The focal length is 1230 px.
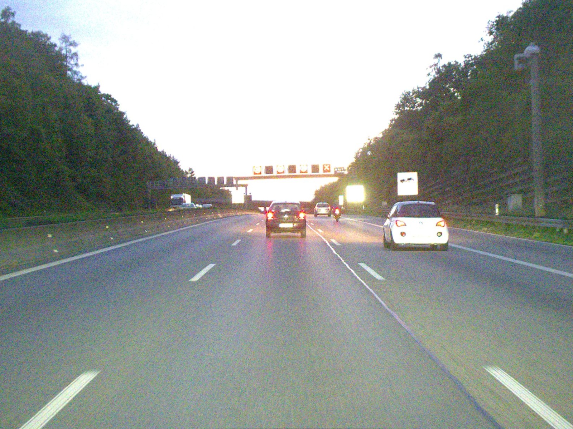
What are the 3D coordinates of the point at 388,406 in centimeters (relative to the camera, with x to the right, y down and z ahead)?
(74, 140, 897)

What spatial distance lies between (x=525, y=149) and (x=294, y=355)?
67.2 metres

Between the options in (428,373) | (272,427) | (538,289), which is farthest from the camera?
(538,289)

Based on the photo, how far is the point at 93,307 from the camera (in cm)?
1696

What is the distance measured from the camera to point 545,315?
1580 centimetres

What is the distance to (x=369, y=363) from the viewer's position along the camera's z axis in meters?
11.3

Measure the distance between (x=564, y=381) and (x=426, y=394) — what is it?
135 centimetres

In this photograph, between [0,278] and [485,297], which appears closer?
[485,297]

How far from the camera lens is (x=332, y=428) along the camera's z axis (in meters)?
8.11

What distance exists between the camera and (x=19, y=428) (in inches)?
320

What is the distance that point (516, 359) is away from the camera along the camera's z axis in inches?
455

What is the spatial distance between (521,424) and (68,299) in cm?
1119

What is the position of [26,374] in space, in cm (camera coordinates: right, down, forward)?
(-224, 137, 1059)

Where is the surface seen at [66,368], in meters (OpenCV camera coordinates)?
(-1.98, 1.38, 11.09)

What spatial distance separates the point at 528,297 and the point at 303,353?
761 cm

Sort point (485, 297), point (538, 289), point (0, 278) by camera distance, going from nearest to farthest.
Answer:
point (485, 297)
point (538, 289)
point (0, 278)

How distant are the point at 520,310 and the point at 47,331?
20.7ft

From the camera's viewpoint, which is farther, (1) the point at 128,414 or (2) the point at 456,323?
(2) the point at 456,323

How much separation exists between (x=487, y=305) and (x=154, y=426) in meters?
9.69

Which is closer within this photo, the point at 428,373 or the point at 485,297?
the point at 428,373

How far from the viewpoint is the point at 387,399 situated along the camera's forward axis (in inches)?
367

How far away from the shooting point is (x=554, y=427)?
817 cm

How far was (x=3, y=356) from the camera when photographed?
1180 centimetres
